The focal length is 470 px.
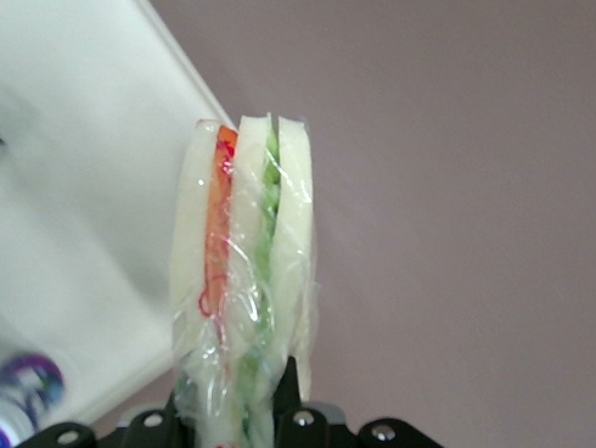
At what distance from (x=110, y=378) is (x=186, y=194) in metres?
0.261

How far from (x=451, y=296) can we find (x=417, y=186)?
9.4 centimetres

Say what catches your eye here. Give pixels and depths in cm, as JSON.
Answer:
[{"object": "sandwich", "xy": [241, 290], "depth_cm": 13.7}]

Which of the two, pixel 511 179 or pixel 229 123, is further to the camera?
pixel 511 179

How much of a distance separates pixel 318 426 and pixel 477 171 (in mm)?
312

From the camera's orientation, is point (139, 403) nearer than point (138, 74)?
No

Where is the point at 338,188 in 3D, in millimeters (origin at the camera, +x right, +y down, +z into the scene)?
(30, -27, 357)

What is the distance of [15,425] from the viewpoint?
0.263 meters

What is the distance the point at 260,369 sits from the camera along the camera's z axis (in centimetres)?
13.3

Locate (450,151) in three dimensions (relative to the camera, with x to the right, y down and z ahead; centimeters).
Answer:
(11.7, -5.6, 36.7)

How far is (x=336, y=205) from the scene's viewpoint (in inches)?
14.13

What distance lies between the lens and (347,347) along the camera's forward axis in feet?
1.236

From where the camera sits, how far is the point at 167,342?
13.80 inches

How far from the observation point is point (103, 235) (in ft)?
1.089

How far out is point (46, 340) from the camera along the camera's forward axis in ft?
1.103

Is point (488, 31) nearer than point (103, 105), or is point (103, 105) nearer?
point (103, 105)

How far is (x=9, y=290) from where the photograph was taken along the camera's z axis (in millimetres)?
327

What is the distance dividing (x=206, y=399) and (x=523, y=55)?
0.357 m
